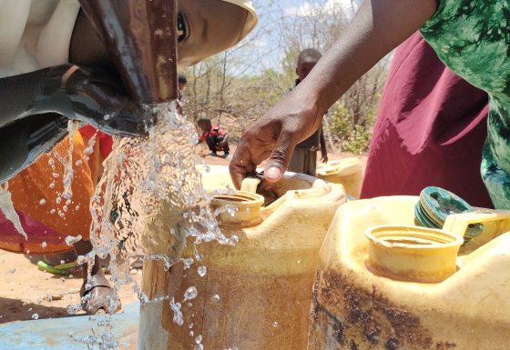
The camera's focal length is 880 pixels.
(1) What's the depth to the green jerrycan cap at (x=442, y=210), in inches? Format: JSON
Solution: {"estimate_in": 30.9}
